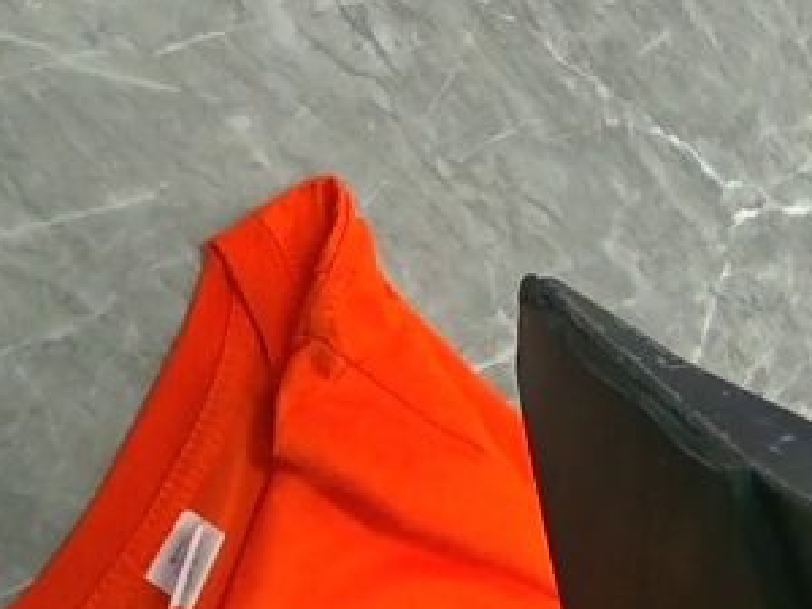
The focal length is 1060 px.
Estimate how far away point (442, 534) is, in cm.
37.5
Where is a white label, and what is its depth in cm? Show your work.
Pixel: (185, 561)
Opposite edges: (168, 593), (205, 521)
Size in pixels = √((205 - 168)² + (593 - 521)²) = 81 px
Actual size ≈ 2.5 cm
Distance = focal length × actual size / size in pixels = 1060 × 2.5 / 81 = 32.7 cm
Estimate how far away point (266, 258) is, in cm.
37.2
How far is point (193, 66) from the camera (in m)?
0.388
